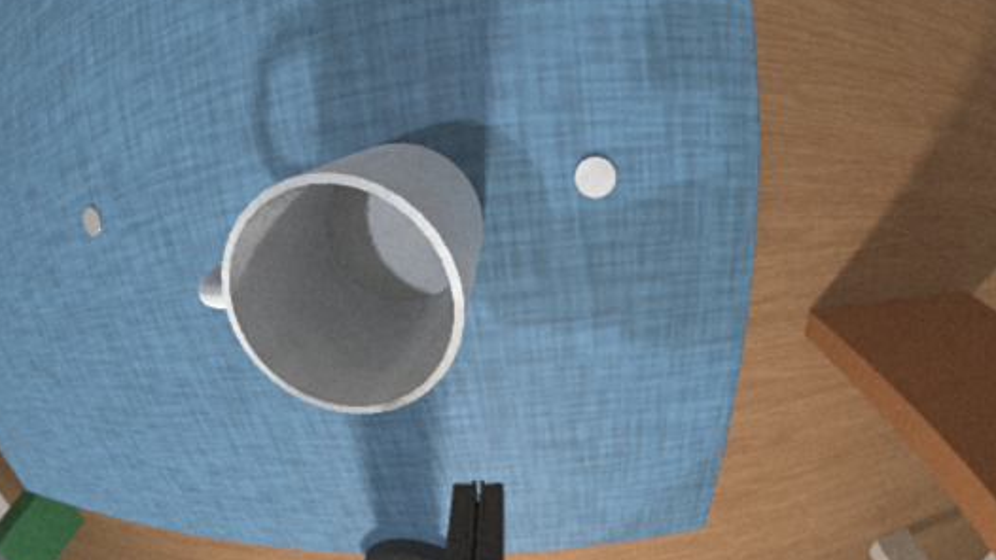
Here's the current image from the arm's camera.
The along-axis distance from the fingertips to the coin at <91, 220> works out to 14.0 centimetres.
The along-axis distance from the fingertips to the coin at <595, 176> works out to 13.8 centimetres.
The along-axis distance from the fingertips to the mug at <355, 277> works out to 13.7 centimetres.
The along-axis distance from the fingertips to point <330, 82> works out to 14.1 centimetres.
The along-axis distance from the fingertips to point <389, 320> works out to 11.3 centimetres.
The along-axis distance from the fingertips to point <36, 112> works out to 14.3 centimetres.
